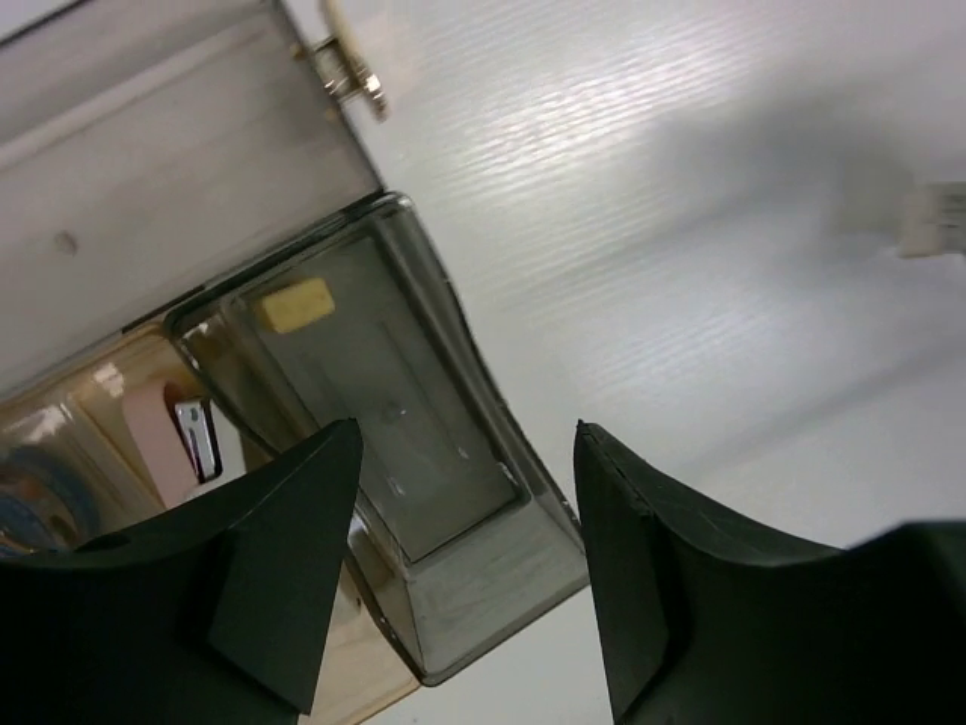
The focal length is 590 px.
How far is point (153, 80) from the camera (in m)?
0.208
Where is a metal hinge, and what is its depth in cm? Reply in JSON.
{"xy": [355, 77], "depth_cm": 18.1}
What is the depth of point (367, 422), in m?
0.255
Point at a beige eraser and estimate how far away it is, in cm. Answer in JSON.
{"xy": [295, 307], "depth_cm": 20.3}
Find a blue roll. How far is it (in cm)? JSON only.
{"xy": [27, 500], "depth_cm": 20.3}
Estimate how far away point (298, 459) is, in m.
0.114
